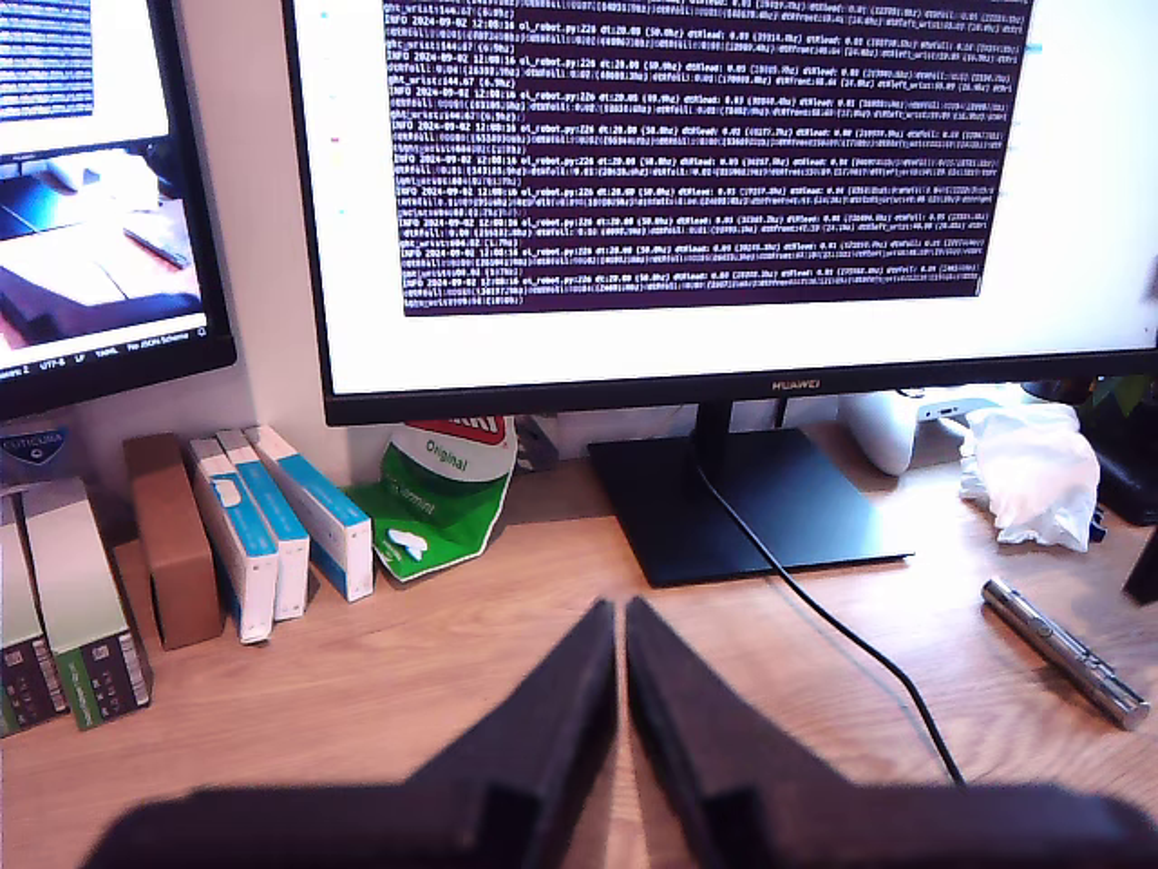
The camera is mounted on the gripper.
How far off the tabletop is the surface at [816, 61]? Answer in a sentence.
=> The surface at [816, 61] is 29.5 centimeters above the tabletop.
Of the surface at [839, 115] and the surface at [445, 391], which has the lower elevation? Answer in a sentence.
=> Of the surface at [839, 115] and the surface at [445, 391], the surface at [445, 391] is lower.
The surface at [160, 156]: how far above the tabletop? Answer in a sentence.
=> Relative to the tabletop, the height of the surface at [160, 156] is 23.7 centimeters.
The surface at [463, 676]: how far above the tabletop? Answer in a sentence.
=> Relative to the tabletop, the height of the surface at [463, 676] is 0.0 centimeters.
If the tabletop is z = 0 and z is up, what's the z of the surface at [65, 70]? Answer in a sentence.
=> The surface at [65, 70] is 27.9 centimeters above the tabletop.
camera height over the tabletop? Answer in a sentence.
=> The lens's height over the tabletop is 31.4 centimeters.
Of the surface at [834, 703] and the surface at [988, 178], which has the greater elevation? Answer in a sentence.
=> The one that's higher is the surface at [988, 178].
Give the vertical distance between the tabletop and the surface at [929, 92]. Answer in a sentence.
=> Relative to the tabletop, the height of the surface at [929, 92] is 28.2 centimeters.
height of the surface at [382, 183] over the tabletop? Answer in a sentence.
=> The surface at [382, 183] is 23.4 centimeters above the tabletop.
